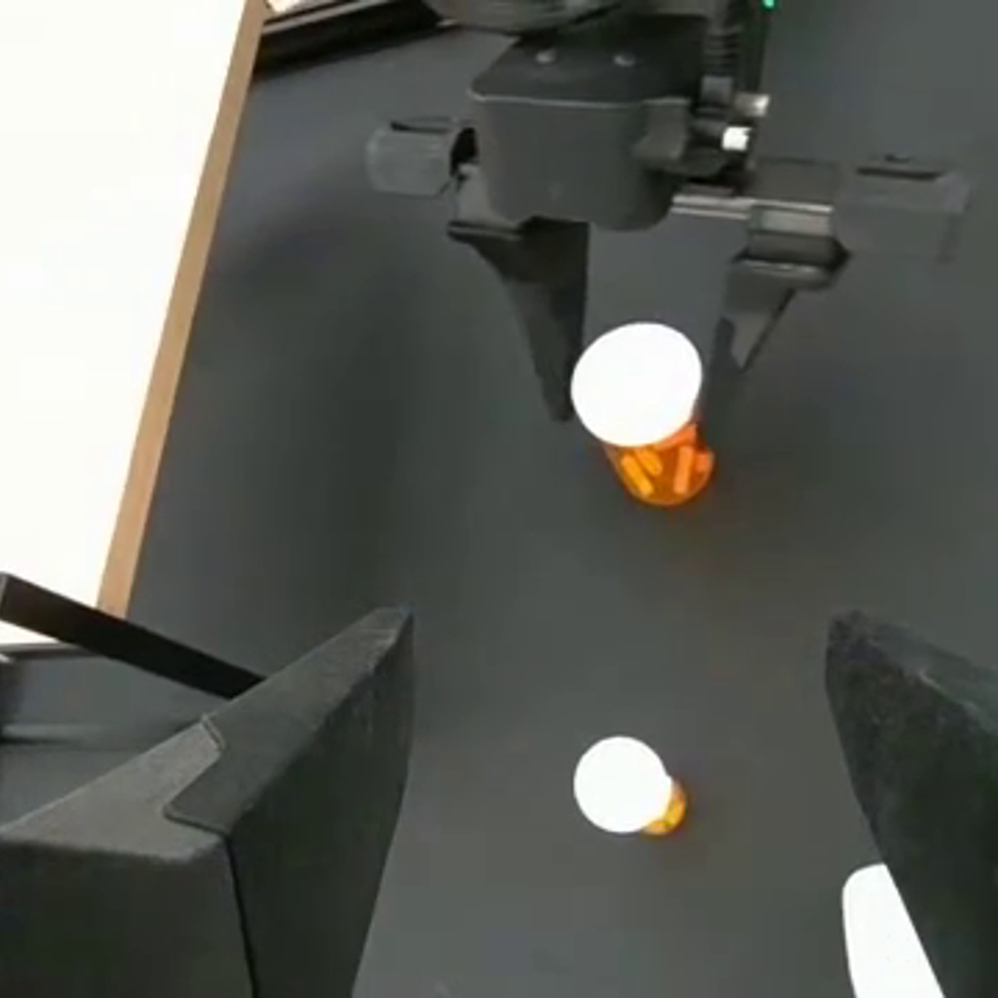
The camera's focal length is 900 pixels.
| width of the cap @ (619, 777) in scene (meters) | 0.027 |
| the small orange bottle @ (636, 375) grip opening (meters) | 0.036 |
